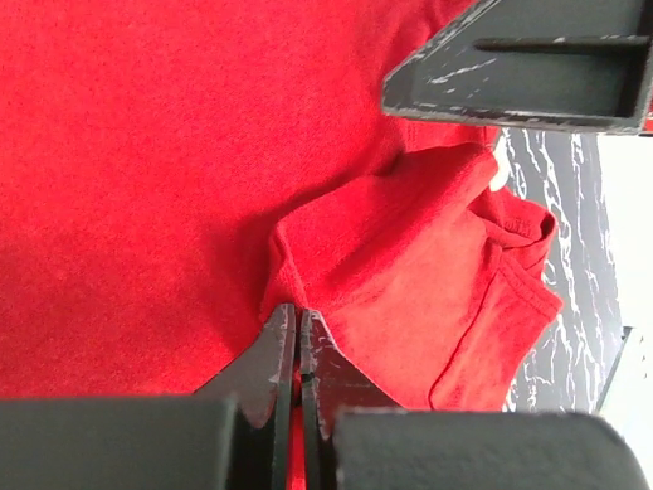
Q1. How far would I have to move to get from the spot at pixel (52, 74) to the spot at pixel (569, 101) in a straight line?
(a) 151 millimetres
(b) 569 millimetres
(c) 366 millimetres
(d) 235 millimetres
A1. a

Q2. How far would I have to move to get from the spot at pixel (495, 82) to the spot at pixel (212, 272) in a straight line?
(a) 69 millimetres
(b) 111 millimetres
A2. b

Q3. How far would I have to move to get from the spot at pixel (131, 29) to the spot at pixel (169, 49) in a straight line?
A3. 12 millimetres

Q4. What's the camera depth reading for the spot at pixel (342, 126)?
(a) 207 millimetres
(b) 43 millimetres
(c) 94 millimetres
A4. a

